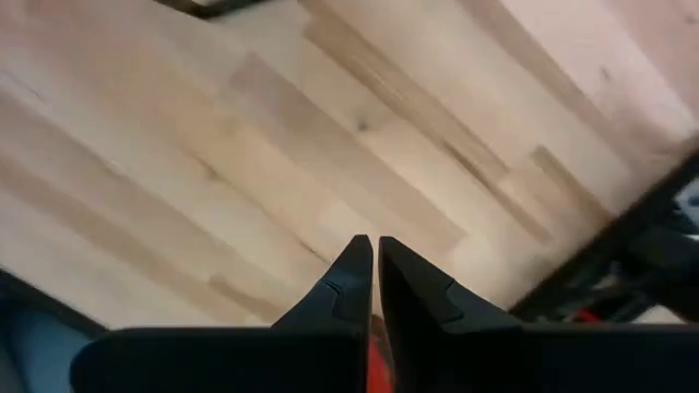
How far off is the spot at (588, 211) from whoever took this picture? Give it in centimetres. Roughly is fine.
28 cm
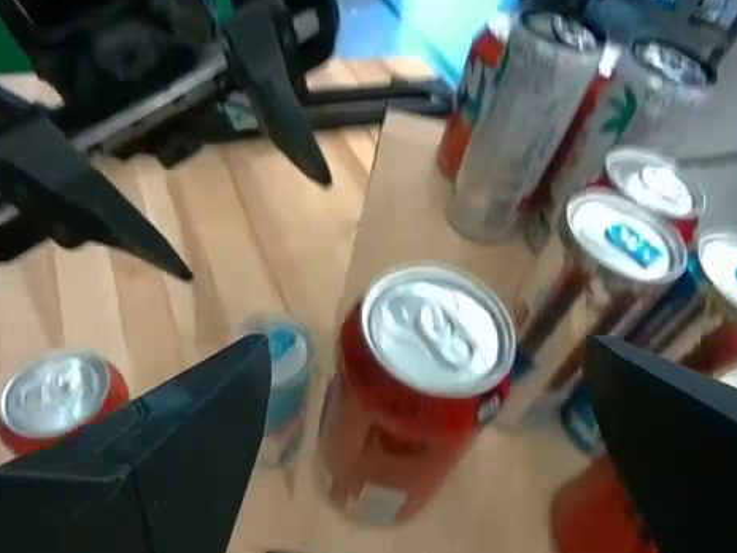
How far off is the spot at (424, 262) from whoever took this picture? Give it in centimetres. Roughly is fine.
37 cm
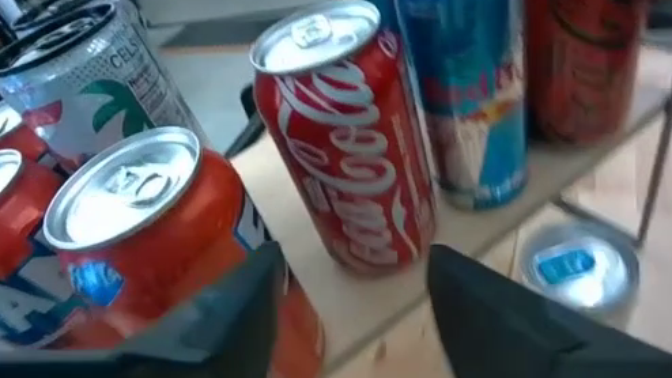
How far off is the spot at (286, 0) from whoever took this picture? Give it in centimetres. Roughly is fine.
331 cm
